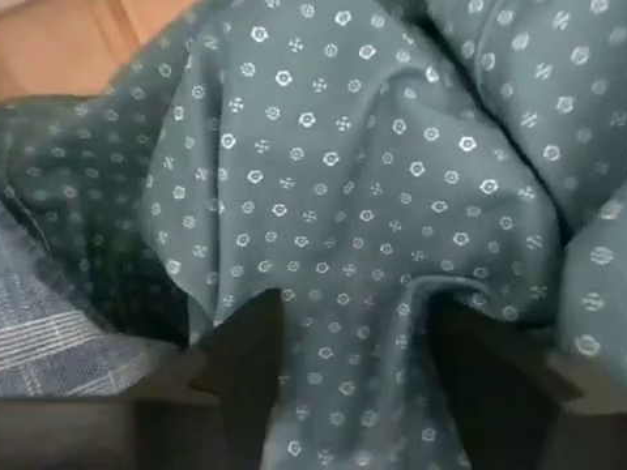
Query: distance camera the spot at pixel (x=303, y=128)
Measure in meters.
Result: Roughly 0.101 meters
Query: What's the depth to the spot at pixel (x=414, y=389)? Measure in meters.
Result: Roughly 0.099 meters
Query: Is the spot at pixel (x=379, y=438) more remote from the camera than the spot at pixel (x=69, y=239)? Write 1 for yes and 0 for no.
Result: 0
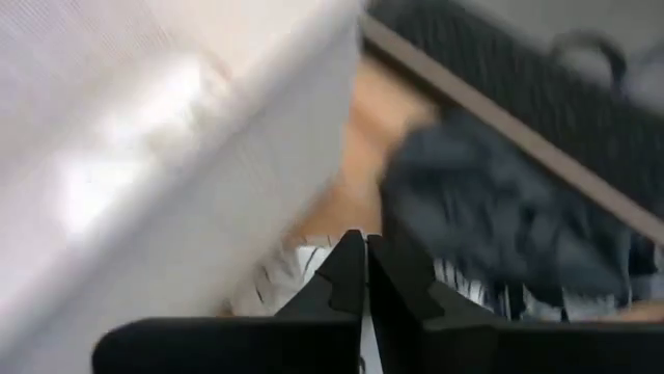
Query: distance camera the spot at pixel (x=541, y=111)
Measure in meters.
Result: Roughly 0.532 meters
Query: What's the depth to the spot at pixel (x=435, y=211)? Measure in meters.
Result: Roughly 0.281 meters
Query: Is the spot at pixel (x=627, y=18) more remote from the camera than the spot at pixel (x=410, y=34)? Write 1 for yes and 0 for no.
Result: 1
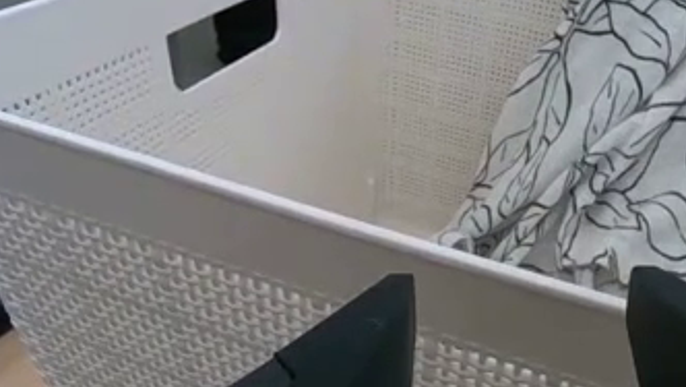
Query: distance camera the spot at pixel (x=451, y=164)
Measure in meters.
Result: Roughly 0.452 meters
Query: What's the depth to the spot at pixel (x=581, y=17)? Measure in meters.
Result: Roughly 0.356 meters
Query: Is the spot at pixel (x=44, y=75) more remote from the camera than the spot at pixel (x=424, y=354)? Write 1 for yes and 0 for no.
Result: 1
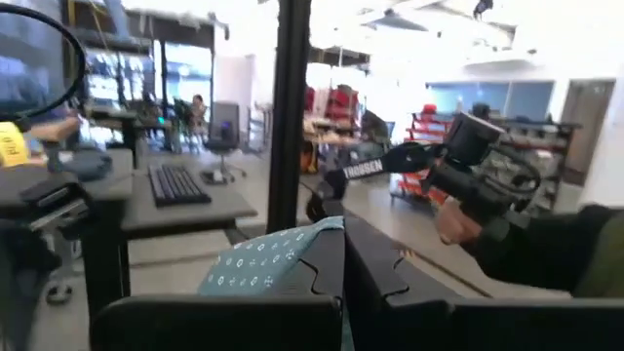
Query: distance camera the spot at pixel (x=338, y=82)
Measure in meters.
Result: Roughly 4.935 meters
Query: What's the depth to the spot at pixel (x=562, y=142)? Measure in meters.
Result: Roughly 2.732 meters
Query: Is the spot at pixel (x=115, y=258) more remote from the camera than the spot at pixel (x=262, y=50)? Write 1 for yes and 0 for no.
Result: 0
